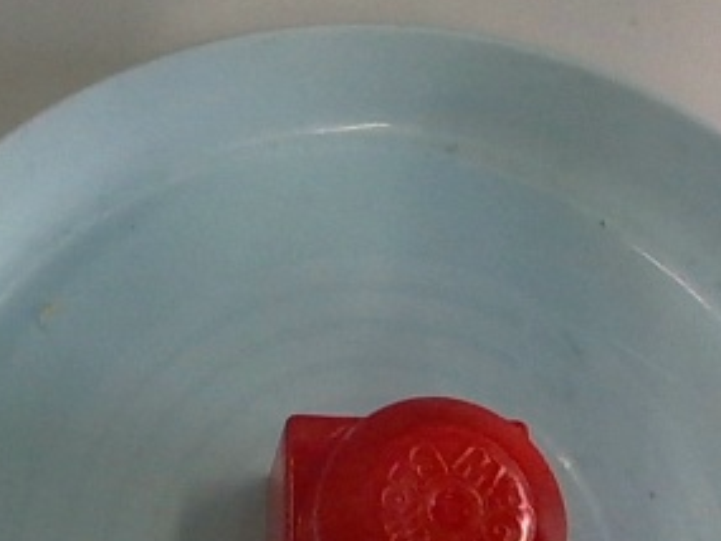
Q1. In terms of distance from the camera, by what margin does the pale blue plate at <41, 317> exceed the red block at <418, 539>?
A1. About 55 mm.

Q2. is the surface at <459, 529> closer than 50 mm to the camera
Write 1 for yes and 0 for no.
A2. 0

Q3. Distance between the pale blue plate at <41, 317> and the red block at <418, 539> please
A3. About 83 mm.

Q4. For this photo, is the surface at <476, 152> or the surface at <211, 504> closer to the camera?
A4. The surface at <211, 504>.

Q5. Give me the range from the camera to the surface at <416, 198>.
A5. About 182 mm.

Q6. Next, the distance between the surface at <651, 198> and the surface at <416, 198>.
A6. About 41 mm.

